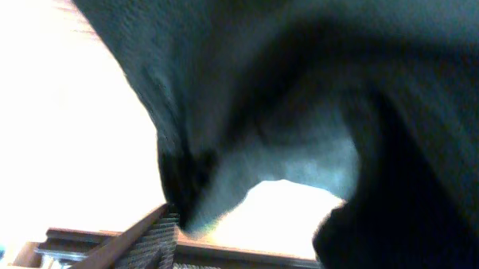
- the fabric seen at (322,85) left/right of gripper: right
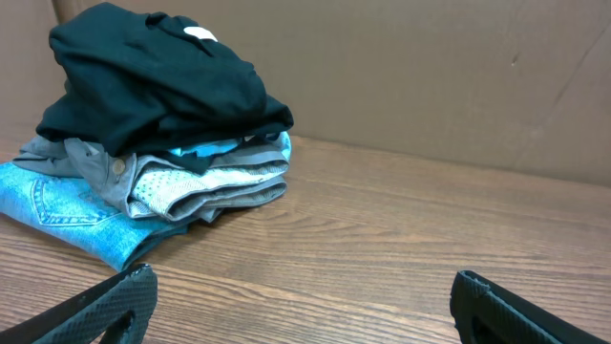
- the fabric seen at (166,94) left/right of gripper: left
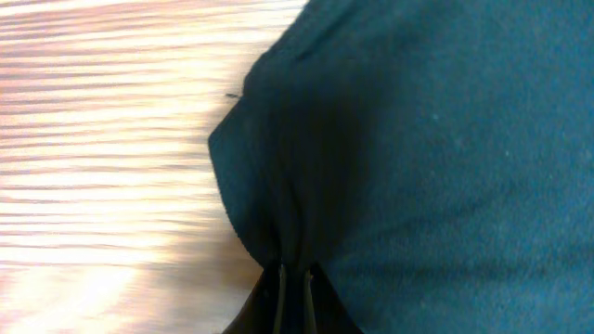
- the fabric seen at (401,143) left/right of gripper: right
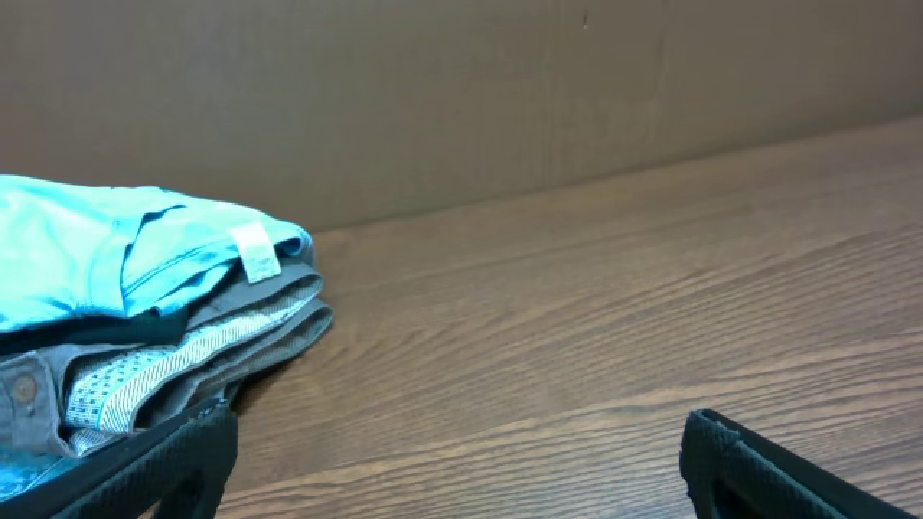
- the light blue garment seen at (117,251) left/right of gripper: left
